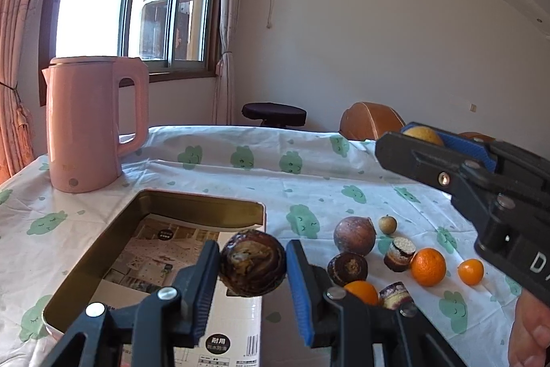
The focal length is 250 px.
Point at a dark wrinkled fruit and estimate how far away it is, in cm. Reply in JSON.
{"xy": [252, 262], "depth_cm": 11.4}
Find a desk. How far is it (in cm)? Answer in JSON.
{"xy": [219, 167], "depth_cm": 42.8}
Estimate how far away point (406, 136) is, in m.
0.092
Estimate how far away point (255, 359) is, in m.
0.115
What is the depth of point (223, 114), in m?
2.387
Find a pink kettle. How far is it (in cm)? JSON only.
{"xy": [93, 123], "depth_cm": 31.2}
